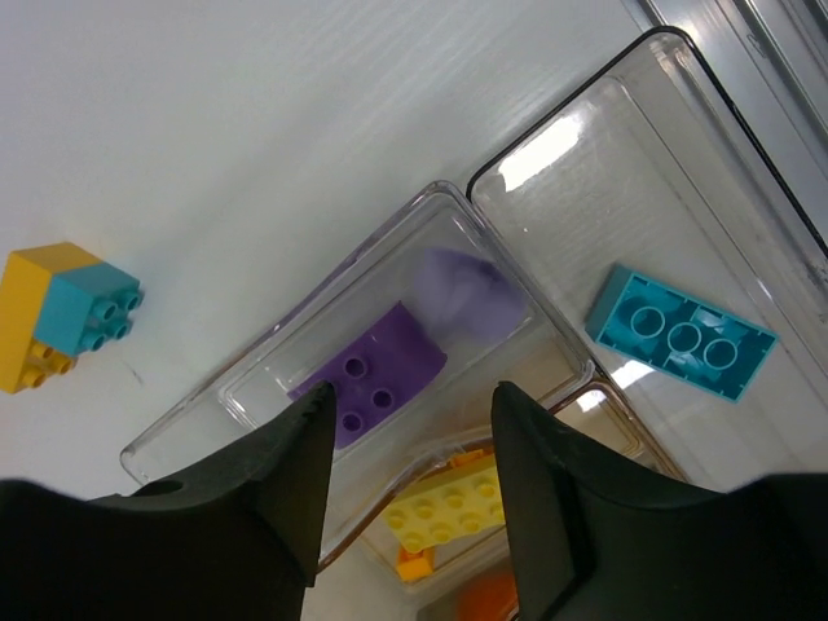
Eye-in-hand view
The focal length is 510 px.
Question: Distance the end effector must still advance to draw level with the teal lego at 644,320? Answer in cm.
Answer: 5.0 centimetres

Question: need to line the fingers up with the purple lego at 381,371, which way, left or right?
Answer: Left

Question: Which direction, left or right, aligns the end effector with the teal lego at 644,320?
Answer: Right

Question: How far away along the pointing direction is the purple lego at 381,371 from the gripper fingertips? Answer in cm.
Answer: 3.1 centimetres

